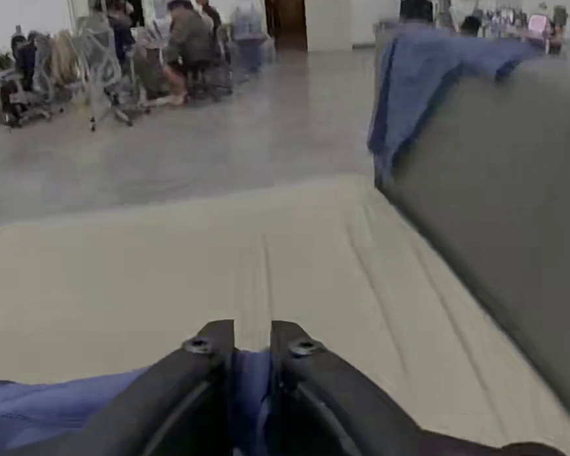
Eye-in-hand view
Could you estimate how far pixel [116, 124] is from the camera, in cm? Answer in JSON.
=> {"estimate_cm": 354.3}
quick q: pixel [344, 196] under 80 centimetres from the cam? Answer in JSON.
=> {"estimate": false}
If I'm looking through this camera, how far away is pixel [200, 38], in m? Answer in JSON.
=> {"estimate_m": 3.533}
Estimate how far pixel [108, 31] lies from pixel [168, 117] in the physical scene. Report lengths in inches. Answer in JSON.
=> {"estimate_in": 43.5}
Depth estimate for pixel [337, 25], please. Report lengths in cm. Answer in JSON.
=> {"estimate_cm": 626.6}
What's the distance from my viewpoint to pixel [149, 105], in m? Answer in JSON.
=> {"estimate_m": 3.823}
